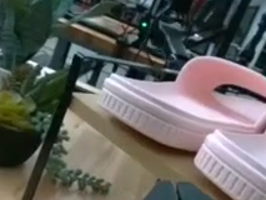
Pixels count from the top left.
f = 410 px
pixel (199, 156) observed depth (centimeters) = 24.6
camera range to pixel (153, 140) (centimeters) = 29.8
line length pixel (254, 176) to pixel (114, 193) (centimeters) = 33.5
pixel (199, 156) / pixel (153, 140) distance (centimeters) = 5.8
pixel (114, 193) range from camera (centimeters) = 52.7
depth reading for pixel (254, 176) (centimeters) = 21.5
